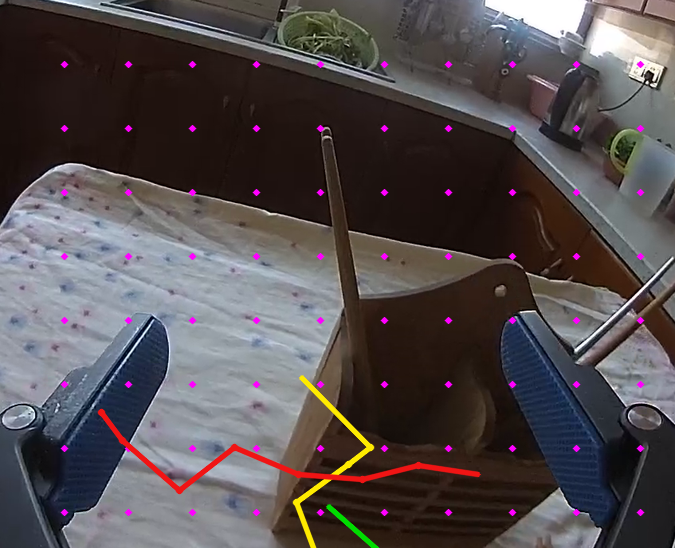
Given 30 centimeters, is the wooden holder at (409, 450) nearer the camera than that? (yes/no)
yes
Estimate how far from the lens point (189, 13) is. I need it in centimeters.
130.8 centimeters
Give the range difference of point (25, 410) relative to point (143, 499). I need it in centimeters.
-18.2 centimeters
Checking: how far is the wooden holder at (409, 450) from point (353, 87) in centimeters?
105.9 centimeters
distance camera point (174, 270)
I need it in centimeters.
43.1 centimeters
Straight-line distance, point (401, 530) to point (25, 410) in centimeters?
24.9 centimeters
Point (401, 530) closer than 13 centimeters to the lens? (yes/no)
no
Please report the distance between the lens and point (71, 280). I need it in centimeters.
37.0 centimeters
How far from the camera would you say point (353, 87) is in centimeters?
113.1 centimeters
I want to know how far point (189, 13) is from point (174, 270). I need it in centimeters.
121.9 centimeters
